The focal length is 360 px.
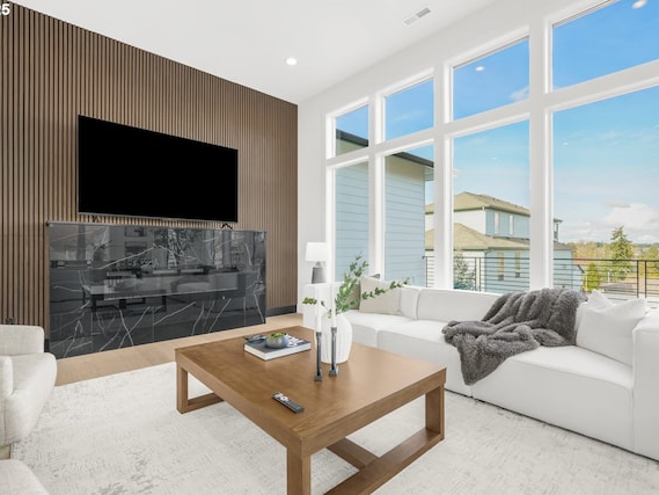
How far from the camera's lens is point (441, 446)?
190cm

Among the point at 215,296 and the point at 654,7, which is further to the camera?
the point at 215,296

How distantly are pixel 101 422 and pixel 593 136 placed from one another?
4149mm

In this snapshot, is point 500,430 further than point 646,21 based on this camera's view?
No

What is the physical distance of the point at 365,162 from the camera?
4.93 metres

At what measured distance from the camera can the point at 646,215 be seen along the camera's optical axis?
274cm

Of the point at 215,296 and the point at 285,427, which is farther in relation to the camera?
the point at 215,296

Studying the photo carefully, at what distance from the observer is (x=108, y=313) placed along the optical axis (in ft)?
12.0

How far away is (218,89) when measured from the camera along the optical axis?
4790 millimetres

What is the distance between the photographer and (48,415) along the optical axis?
2225 mm

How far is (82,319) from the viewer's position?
351 cm

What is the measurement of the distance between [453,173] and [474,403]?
2.40m

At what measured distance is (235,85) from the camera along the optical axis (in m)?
4.96

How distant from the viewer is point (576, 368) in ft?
6.66

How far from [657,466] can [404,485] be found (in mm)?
1243

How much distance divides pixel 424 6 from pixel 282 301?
411cm

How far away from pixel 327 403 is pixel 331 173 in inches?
161

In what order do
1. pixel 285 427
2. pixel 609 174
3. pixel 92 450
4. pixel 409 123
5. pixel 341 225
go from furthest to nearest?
pixel 341 225 → pixel 409 123 → pixel 609 174 → pixel 92 450 → pixel 285 427

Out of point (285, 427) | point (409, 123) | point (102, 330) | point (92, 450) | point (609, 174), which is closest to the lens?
point (285, 427)

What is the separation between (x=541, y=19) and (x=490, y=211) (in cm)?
172

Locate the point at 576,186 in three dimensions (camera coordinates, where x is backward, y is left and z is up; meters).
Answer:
(-3.07, -2.10, 0.52)

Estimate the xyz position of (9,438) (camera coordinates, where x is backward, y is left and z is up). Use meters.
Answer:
(-1.57, 1.40, -0.84)

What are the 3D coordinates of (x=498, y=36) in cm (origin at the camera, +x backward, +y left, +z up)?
(-342, -160, 200)
